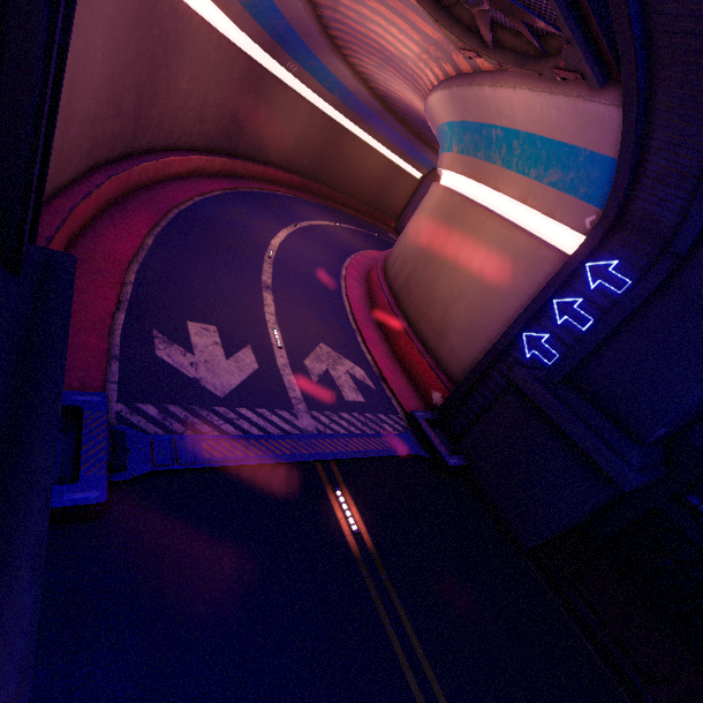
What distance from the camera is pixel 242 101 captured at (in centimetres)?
2576

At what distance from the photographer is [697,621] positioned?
11538 mm

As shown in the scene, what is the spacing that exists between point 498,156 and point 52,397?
56.9 feet

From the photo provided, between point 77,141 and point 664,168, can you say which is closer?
point 664,168

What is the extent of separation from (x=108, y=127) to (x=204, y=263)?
552cm

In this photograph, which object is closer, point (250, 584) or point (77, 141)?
point (250, 584)

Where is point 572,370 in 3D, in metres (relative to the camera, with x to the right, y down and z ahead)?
(6.84, 0.59, 11.34)

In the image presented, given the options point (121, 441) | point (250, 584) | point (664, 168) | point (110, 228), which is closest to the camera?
point (250, 584)

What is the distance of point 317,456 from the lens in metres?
9.95

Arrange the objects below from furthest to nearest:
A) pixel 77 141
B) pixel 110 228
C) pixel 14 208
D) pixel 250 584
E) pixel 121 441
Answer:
1. pixel 110 228
2. pixel 77 141
3. pixel 121 441
4. pixel 250 584
5. pixel 14 208

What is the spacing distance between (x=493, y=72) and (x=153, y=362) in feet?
50.0

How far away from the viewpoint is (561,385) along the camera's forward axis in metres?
11.5

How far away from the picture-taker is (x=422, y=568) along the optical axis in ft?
29.4

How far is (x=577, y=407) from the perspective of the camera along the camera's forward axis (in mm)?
10978

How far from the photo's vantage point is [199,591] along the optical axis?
20.3ft

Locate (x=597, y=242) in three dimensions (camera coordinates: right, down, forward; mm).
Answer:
(7527, -3330, 11155)

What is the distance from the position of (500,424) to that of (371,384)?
196 inches

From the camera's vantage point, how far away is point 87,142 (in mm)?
11843

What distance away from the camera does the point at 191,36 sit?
17.1m

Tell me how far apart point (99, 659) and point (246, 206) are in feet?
80.7

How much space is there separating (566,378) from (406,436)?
5497 mm

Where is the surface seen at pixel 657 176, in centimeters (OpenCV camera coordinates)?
(784, -447, 932)

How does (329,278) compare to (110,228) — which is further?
(329,278)
